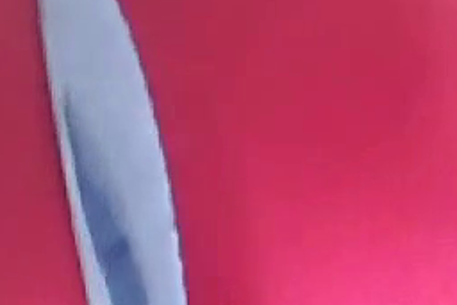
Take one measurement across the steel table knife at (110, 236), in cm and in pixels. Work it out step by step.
Physical size ≈ 1.6 cm
Edge pixels: (75, 243), (175, 224)
Size in the image = √((175 − 75)² + (243 − 224)²) = 102 px
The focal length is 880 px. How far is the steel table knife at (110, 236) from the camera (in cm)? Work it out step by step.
Depth = focal length × physical size ÷ size in the image = 880 × 1.6 ÷ 102 = 13.8 cm
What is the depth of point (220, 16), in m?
0.152
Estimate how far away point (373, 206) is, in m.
0.147
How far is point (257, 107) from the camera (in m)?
0.149
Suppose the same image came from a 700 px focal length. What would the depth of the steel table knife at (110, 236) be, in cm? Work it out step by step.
Depth = focal length × physical size ÷ size in the image = 700 × 1.6 ÷ 102 = 11.0 cm
